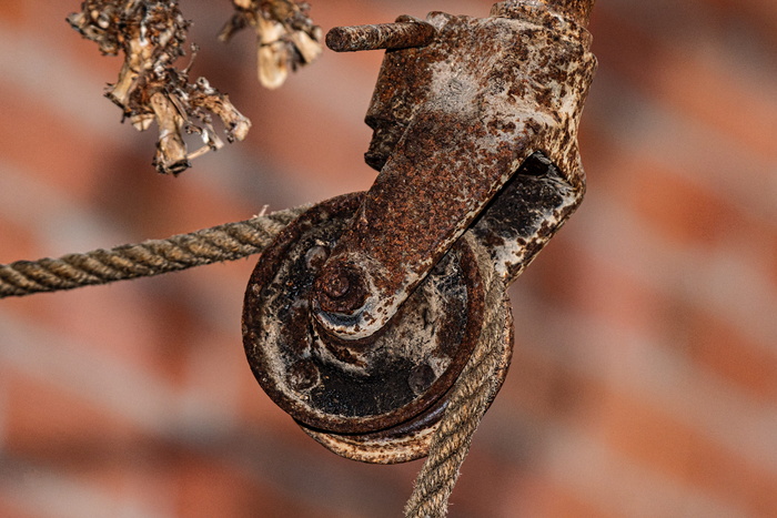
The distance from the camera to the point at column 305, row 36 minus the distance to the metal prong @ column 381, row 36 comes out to 117 millimetres.
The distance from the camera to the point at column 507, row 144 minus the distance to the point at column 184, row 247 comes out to -67 millimetres.
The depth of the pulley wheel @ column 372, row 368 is 365 millimetres.
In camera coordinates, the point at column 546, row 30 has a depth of 359 millimetres.
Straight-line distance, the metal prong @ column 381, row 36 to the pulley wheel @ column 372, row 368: 90 millimetres.
